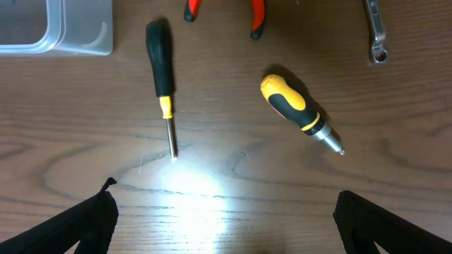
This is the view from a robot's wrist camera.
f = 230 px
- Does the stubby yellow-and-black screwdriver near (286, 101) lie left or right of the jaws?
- right
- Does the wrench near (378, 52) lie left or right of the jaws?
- right
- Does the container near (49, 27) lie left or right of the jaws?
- left
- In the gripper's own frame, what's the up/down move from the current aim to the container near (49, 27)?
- 68mm up
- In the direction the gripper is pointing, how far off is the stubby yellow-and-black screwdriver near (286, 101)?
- approximately 139mm
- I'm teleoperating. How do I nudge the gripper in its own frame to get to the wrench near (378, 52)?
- 158mm right / 43mm up / 173mm forward
